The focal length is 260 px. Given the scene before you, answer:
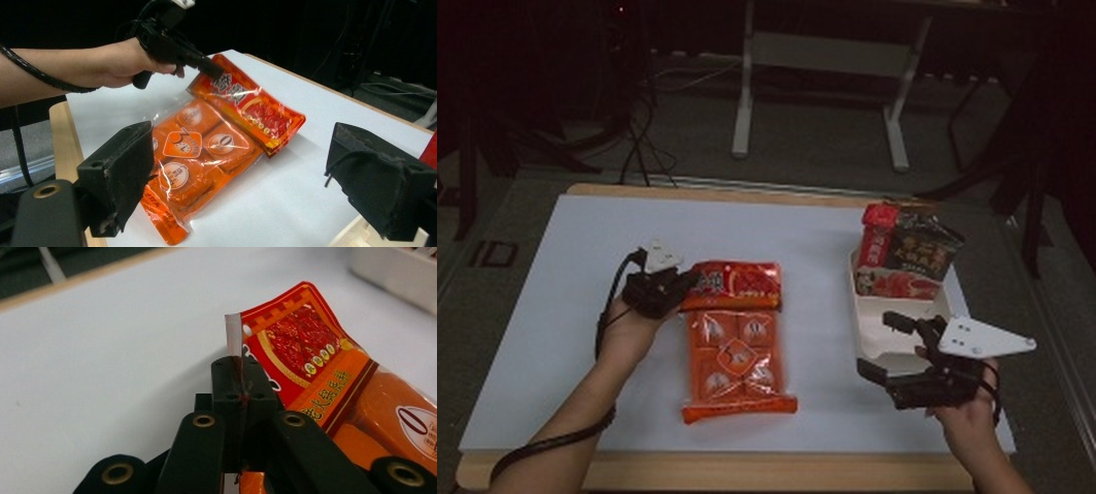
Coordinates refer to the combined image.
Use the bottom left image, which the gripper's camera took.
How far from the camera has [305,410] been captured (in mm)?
154

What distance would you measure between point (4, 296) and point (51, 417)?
4.833 feet

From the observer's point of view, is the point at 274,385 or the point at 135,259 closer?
the point at 274,385

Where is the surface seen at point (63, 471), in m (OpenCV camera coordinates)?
(-0.104, 0.068, 0.172)

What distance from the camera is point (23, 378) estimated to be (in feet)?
0.71

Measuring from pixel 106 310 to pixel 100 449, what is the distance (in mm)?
154

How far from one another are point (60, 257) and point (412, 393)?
181.9cm

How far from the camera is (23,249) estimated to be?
4.973 ft

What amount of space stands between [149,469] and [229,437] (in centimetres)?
2.9

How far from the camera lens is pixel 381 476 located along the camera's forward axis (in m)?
0.06

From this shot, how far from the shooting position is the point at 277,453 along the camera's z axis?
71 millimetres

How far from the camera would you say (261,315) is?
0.596 ft

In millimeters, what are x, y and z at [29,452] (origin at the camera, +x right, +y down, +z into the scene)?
(-133, 58, 179)

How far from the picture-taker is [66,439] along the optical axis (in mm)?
186

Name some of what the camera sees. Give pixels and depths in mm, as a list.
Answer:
- bag (316,365): 180 mm

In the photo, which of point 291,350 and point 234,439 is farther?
point 291,350

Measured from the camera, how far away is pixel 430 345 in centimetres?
25.7

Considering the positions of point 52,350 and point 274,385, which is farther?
point 52,350
